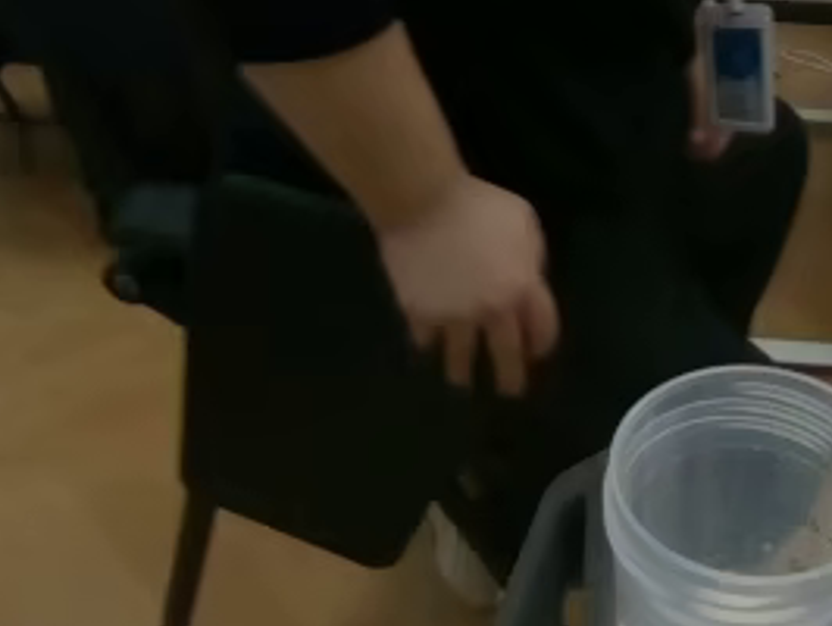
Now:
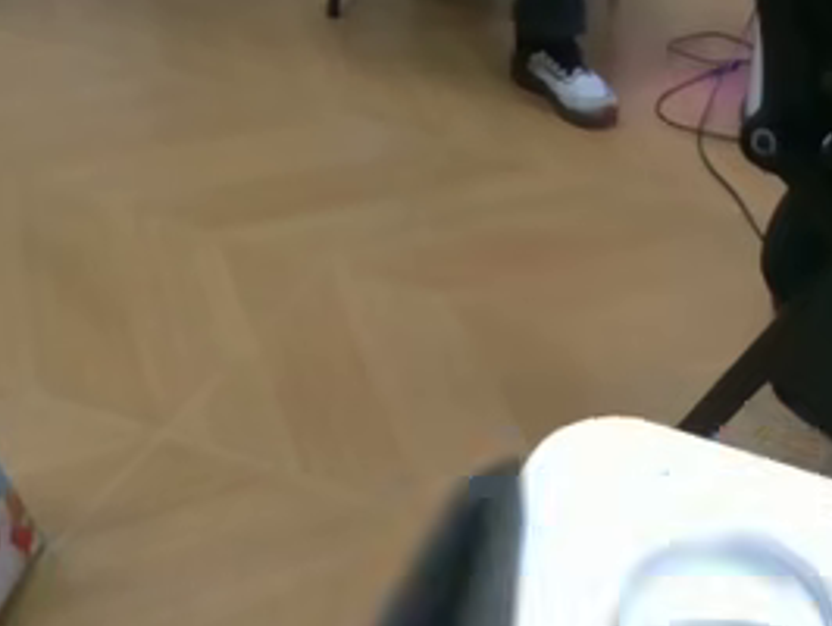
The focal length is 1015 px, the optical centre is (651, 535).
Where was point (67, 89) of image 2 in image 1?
out of view
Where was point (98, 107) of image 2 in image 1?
out of view
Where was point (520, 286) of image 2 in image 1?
[132, 443]
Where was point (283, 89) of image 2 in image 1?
out of view
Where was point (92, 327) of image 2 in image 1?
out of view
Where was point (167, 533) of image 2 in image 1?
out of view
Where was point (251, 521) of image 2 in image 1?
out of view
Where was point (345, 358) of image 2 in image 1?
out of view
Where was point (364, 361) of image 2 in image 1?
out of view
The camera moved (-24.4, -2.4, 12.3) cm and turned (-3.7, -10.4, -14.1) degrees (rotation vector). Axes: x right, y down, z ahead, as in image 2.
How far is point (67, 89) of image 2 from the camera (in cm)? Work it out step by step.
In image 1: out of view, so can't triangulate
Depth by eye ≈ 182.8 cm
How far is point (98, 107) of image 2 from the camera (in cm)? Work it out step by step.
In image 1: out of view, so can't triangulate
Depth by eye ≈ 179.4 cm
